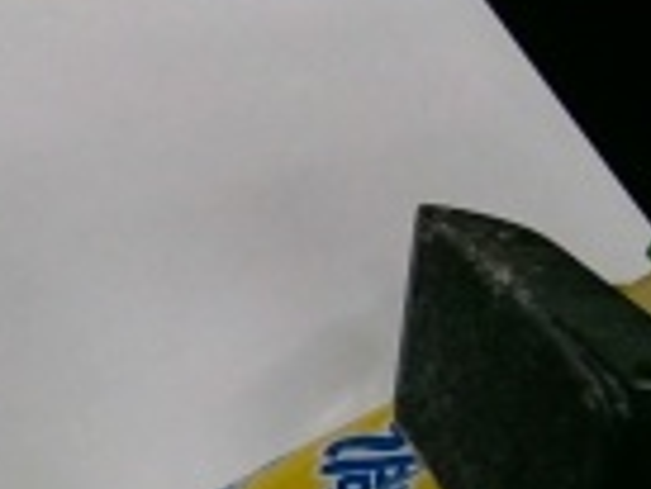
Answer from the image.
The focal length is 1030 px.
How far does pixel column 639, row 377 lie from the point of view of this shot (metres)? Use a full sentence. Measured from the camera, pixel column 639, row 377 is 0.080 m away.
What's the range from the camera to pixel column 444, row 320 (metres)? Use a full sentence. The distance from the camera to pixel column 444, row 320 is 0.105 m.
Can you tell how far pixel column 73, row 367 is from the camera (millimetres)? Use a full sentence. The distance between the lens and pixel column 73, row 367 is 285 mm.
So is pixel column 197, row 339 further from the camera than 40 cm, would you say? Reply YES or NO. NO.
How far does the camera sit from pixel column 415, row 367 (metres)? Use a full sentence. Measured from the camera, pixel column 415, row 367 is 0.111 m away.
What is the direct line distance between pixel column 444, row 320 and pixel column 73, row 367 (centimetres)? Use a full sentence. Measured in 3D, the distance from pixel column 444, row 320 to pixel column 73, row 367 is 20.0 cm.
